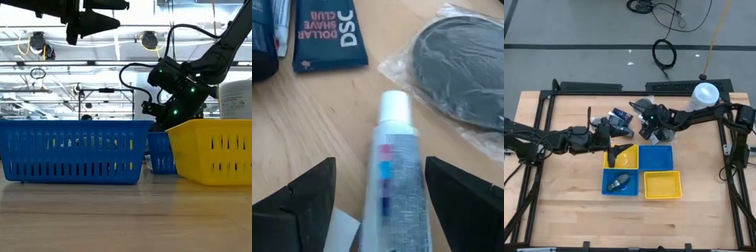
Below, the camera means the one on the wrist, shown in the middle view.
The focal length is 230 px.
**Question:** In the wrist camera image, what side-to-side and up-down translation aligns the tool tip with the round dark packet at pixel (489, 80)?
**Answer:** Move the gripper 0.067 m right and 0.035 m up.

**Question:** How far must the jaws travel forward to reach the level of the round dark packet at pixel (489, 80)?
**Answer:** 0.039 m or so.

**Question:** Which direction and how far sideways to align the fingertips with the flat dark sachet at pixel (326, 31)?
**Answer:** It's 0.030 m left.

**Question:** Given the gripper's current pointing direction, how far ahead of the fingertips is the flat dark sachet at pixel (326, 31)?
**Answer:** The flat dark sachet at pixel (326, 31) is 0.056 m ahead.

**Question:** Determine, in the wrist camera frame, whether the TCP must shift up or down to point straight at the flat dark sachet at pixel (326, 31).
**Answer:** Up in the wrist-cam view.

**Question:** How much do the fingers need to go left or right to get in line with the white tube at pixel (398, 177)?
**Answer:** Around 0.007 m right.

